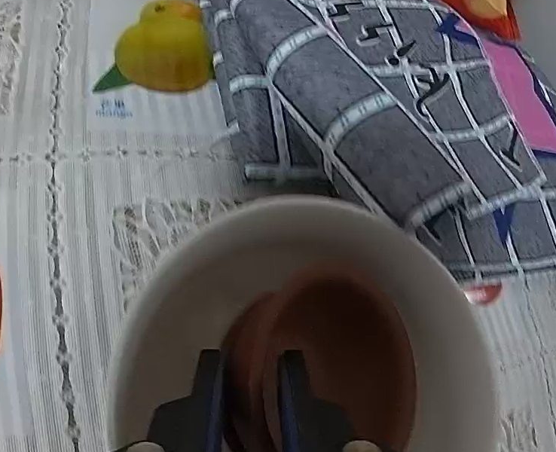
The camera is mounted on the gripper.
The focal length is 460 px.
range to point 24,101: 18 cm
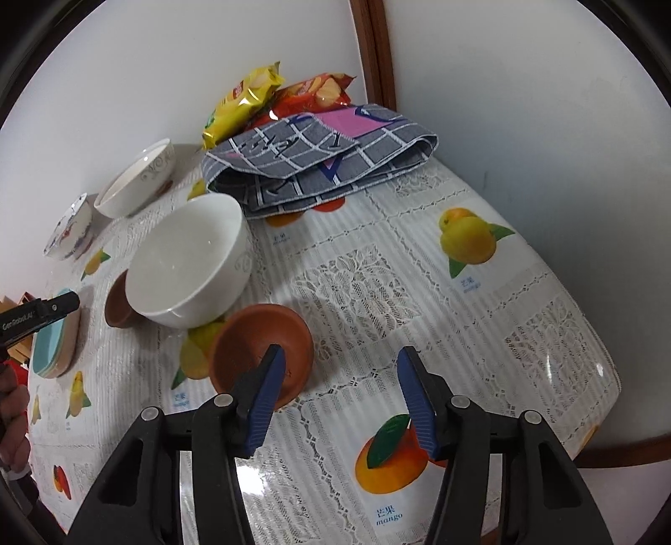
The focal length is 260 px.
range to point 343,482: 12 cm
